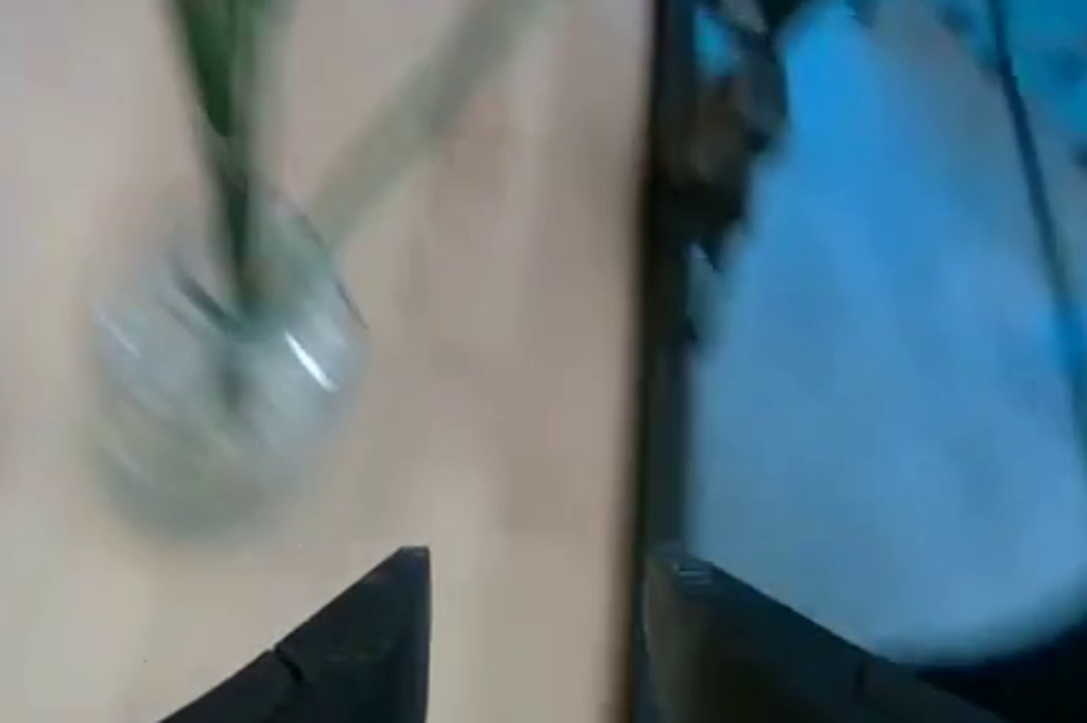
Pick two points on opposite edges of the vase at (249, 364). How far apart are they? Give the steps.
True span ~ 8.5 cm
Edge pixels: (94, 364), (360, 364)
Span in the image = 360 - 94 = 266 px
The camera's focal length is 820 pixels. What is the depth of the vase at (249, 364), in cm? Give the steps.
Depth = focal length * true span / span in the image = 820 * 8.5 / 266 = 26.2 cm
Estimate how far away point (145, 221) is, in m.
0.27
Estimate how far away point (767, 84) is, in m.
0.35
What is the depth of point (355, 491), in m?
0.27
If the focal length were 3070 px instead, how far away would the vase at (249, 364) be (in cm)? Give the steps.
Depth = focal length * true span / span in the image = 3070 * 8.5 / 266 = 98.1 cm
